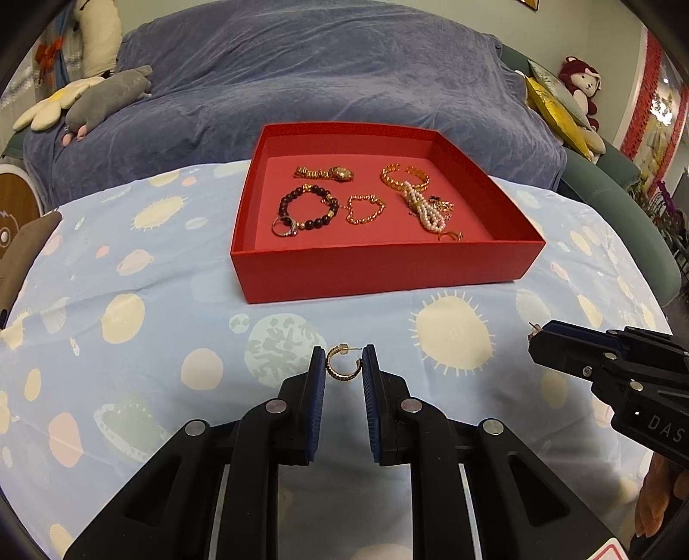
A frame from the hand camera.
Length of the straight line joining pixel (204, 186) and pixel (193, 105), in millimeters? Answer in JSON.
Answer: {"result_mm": 584}
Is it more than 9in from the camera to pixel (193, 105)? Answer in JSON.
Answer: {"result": true}
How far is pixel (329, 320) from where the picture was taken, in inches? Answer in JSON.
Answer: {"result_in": 6.9}
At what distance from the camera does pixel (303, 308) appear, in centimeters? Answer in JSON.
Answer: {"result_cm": 17.9}
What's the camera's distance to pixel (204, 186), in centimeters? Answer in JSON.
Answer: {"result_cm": 26.5}
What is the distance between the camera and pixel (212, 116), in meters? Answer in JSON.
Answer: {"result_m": 0.554}
